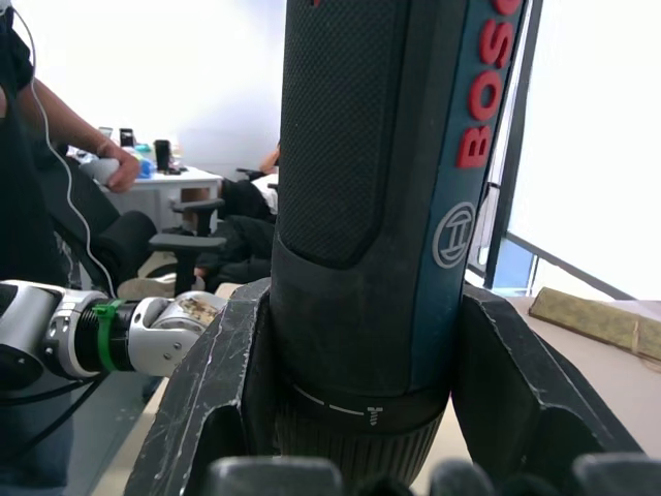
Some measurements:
Q1. What is the depth value of the spot at 82,371? Reply in plain English.
A1. The spot at 82,371 sits 299 millimetres from the camera.

Q2. How distant is the spot at 16,328 from the spot at 82,371? Reply in plain English.
A2. The direct distance between the spot at 82,371 and the spot at 16,328 works out to 54 millimetres.

Q3. Identify whichever of the spot at 471,446 and the spot at 16,328 lies farther from the camera. Reply in plain English.
A3. Looking at the spot at 471,446 and the spot at 16,328, the one further back is the spot at 16,328.

Q4. What's the range from the camera to the spot at 318,318? Reply in plain English.
A4. The z-distance from the camera to the spot at 318,318 is 69 millimetres.

Q5. Depth reading at the spot at 459,187? Reply in plain English.
A5. The camera sees the spot at 459,187 at a depth of 62 millimetres.

Q6. Could you estimate how far the spot at 279,350 is from the camera? Reply in plain English.
A6. The depth of the spot at 279,350 is 78 millimetres.

